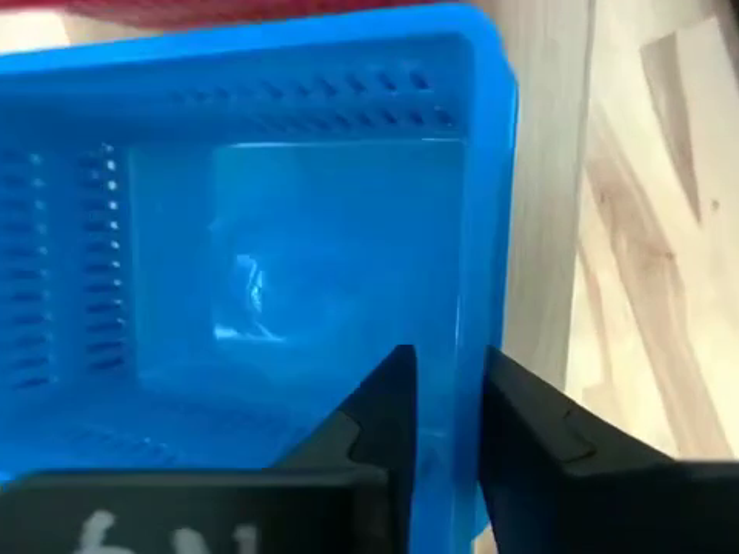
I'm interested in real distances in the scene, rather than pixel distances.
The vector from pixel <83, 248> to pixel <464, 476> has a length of 19cm.
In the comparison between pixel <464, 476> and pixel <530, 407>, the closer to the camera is pixel <530, 407>.
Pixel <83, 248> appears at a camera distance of 21cm.
